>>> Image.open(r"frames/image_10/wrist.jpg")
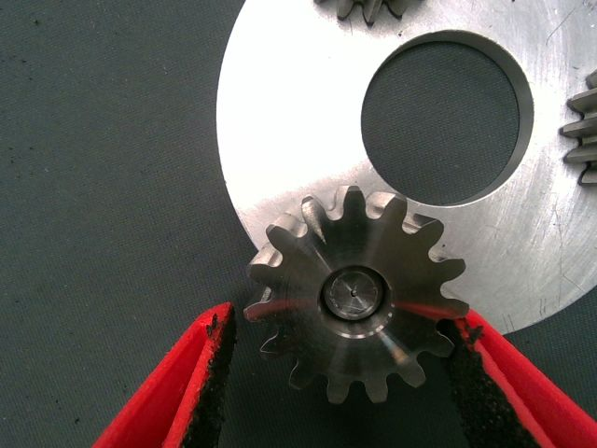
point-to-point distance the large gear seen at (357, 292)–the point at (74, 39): 11.8 cm
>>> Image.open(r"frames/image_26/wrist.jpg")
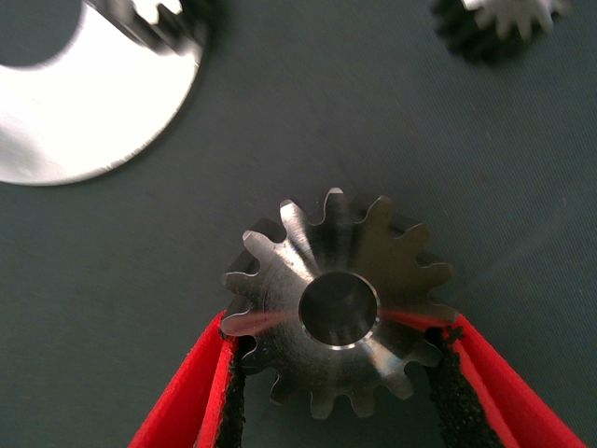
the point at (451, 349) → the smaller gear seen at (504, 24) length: 11.3 cm
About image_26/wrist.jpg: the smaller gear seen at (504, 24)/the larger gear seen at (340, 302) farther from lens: The smaller gear
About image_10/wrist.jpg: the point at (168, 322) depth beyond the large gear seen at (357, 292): 4.0 cm
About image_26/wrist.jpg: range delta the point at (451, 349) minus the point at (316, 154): -7.1 cm
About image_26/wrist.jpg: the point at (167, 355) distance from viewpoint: 15.6 cm
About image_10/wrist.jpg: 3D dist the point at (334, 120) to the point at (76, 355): 11.7 cm
